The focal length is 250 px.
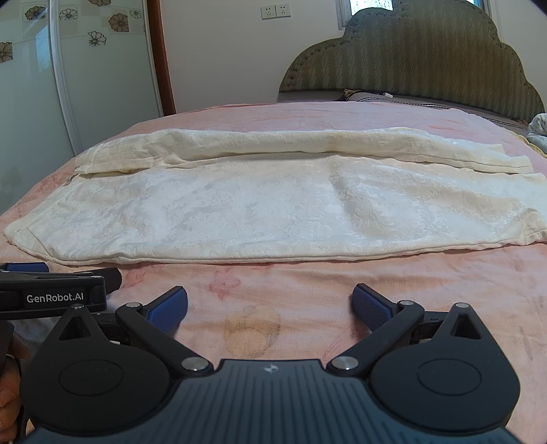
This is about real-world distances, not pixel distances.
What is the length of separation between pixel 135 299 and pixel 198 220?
0.085m

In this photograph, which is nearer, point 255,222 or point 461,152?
point 255,222

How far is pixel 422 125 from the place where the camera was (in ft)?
1.494

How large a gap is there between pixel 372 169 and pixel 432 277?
0.489 ft

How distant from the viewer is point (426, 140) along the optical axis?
0.272 m

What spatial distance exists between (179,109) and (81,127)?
870 millimetres

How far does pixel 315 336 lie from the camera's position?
122 millimetres

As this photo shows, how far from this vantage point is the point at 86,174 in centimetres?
33.4

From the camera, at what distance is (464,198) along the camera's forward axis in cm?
19.6

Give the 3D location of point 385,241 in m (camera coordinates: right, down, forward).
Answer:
(0.079, 0.005, 0.169)

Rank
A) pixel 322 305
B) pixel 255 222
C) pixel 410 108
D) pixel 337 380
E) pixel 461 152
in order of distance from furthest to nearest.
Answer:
pixel 410 108
pixel 461 152
pixel 255 222
pixel 322 305
pixel 337 380

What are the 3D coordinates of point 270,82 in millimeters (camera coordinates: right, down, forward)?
(-19, -951, 1398)

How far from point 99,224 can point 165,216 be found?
79 mm

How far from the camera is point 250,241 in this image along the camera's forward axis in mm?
180

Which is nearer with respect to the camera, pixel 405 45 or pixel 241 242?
pixel 241 242

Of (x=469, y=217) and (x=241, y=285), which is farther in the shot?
(x=469, y=217)

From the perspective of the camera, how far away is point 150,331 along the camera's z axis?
0.225 ft

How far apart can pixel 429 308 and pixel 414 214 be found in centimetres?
9.4

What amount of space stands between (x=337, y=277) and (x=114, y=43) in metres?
1.526

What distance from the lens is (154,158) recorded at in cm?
32.2

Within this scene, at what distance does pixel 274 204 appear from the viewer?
221 millimetres

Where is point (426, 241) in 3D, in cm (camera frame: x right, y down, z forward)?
(11.1, 0.6, 16.2)

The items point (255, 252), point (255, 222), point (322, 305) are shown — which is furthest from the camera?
point (255, 222)
